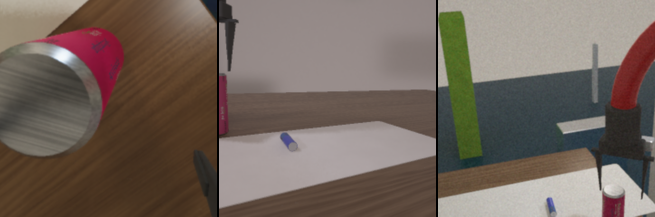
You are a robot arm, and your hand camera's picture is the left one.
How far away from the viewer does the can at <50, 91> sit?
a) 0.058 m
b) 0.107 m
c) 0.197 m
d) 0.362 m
b) 0.107 m
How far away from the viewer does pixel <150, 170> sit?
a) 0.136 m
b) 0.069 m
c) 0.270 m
c) 0.270 m
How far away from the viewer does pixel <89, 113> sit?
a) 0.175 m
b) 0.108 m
b) 0.108 m
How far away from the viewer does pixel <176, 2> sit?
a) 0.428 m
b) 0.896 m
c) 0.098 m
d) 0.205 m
d) 0.205 m
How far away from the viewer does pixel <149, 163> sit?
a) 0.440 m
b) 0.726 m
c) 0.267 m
c) 0.267 m
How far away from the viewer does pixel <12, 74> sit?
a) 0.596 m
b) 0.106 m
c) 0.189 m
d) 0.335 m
b) 0.106 m
